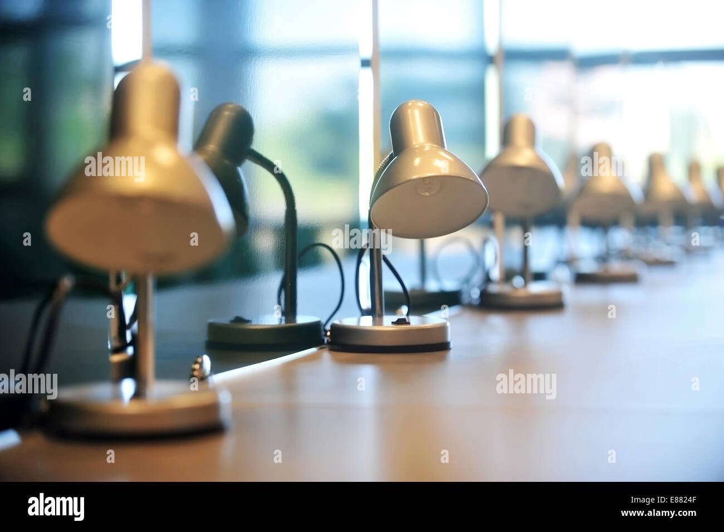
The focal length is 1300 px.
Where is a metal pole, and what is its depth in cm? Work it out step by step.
Position in the image: (144, 334)
Opposite edges: (144, 395), (147, 273)
Apparent span = √((147 - 144)² + (395 - 273)²) = 122 px
Actual span ≈ 10.4 cm
Depth = focal length · actual span / apparent span = 1300 · 10.4 / 122 = 110.8 cm
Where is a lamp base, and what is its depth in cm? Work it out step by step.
Position in the image: (137, 411)
Opposite edges: (46, 410), (230, 409)
Apparent span = √((230 - 46)² + (410 - 409)²) = 184 px
Actual span ≈ 15.6 cm
Depth = focal length · actual span / apparent span = 1300 · 15.6 / 184 = 110.2 cm
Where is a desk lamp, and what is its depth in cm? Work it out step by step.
Position in the image: (141, 249)
Opposite edges: (135, 435), (147, 62)
Apparent span = √((147 - 135)² + (435 - 62)²) = 373 px
Actual span ≈ 29.3 cm
Depth = focal length · actual span / apparent span = 1300 · 29.3 / 373 = 102.1 cm
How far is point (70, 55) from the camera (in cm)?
123.0
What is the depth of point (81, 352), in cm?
124.2
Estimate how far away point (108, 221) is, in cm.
101.1
